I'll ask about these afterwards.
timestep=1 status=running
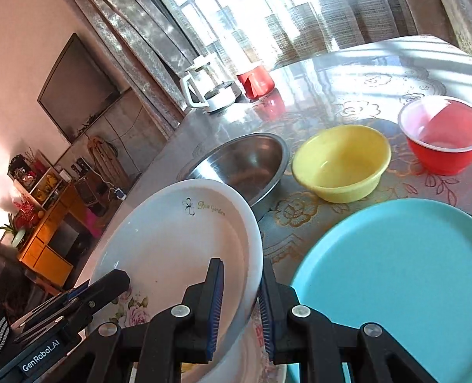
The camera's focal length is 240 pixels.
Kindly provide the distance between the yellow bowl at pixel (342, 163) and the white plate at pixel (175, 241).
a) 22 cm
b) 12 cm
a) 22 cm
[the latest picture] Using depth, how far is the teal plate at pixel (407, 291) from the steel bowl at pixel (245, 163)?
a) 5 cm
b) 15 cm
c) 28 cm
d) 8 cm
c) 28 cm
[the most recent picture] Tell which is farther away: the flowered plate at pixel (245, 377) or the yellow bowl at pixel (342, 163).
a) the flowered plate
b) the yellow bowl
b) the yellow bowl
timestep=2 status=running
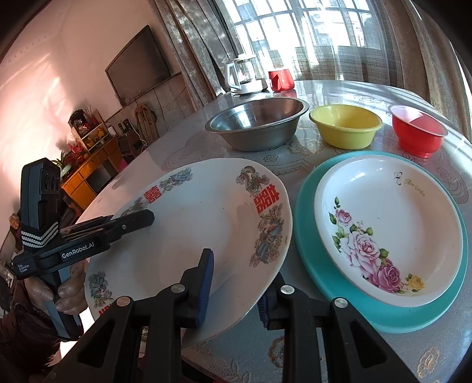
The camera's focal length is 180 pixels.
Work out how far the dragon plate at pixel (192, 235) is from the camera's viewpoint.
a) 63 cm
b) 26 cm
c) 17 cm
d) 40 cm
c) 17 cm
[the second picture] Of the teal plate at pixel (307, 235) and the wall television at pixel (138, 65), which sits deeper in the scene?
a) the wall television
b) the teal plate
a) the wall television
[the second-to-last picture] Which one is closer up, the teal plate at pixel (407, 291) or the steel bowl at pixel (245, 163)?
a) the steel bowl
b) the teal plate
b) the teal plate
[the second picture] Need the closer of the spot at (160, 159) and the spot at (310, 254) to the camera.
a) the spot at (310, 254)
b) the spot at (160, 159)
a) the spot at (310, 254)
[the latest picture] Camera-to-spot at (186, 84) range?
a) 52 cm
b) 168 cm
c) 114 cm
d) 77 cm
c) 114 cm
